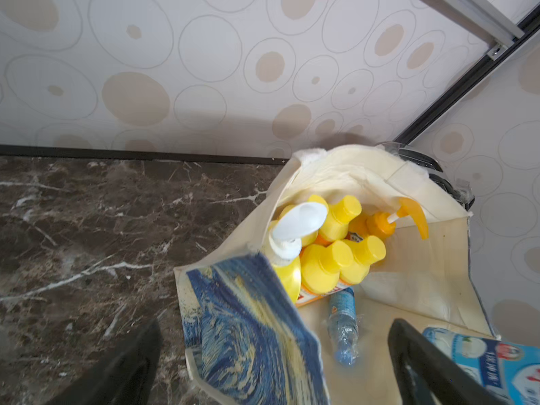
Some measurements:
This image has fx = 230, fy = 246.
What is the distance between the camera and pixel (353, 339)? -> about 14.3 in
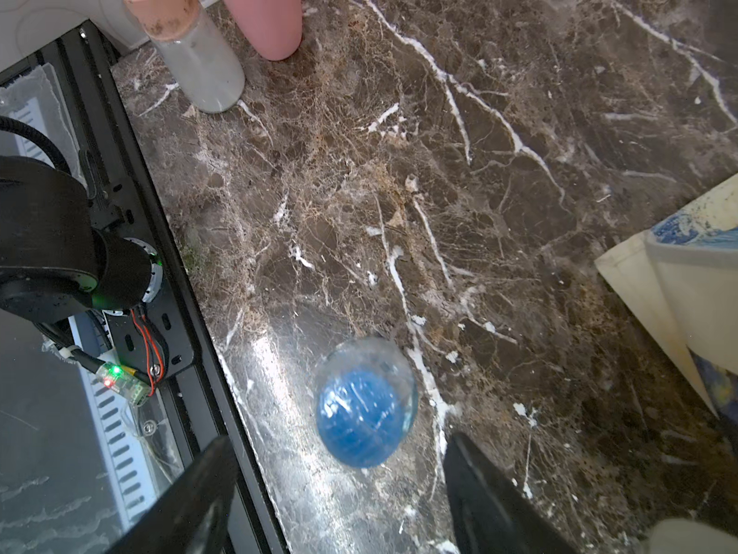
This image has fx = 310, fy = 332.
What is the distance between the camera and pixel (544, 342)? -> about 10.7 in
